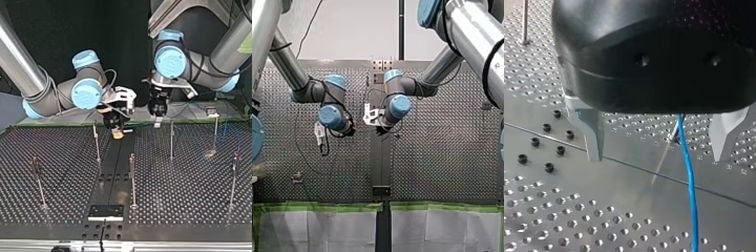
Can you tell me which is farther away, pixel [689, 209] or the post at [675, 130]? The post at [675, 130].
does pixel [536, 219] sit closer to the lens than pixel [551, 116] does Yes.
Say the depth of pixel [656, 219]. Around 0.327 m.
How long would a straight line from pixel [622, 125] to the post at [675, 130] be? Around 0.073 m.
